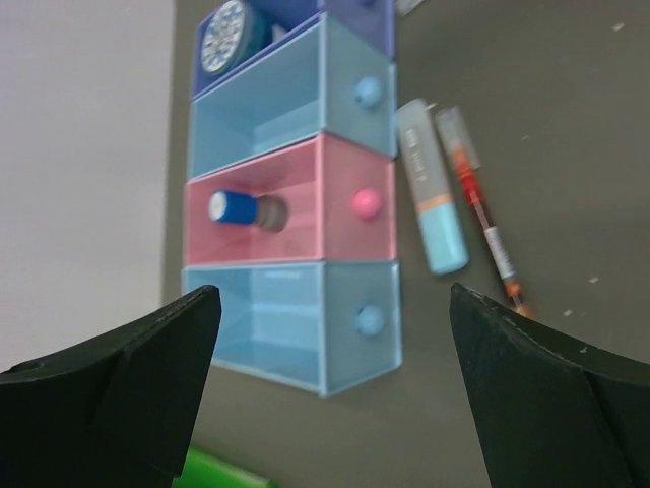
[INFO] the light blue marker approach depth from fingertips: 10.1 cm
[INFO] jaw tip to the red pen distance: 12.8 cm
[INFO] sideways offset of the light blue marker from fingertips: 6.1 cm right
